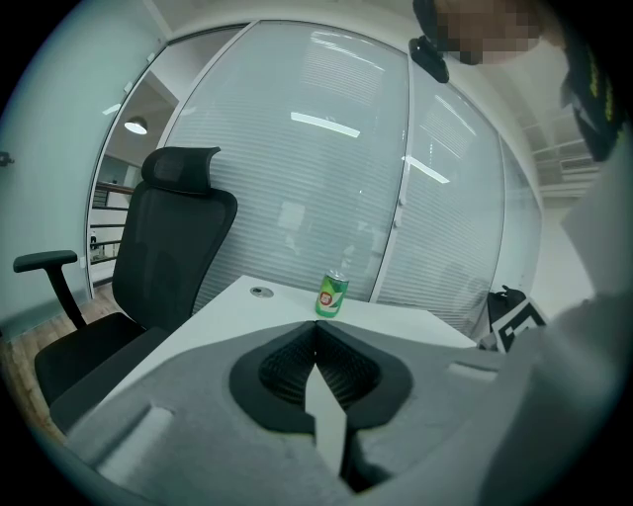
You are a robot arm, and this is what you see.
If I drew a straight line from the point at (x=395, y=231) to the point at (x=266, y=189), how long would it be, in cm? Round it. About 53 cm.
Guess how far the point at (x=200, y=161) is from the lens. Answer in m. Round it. The depth is 0.33 m.
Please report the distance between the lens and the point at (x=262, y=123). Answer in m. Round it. Depth: 0.47 m.
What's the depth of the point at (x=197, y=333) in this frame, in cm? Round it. It's roughly 18 cm from the lens.
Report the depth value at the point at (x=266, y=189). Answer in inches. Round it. Roughly 20 in from the viewpoint.
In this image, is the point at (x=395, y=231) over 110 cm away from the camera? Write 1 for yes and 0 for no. 0
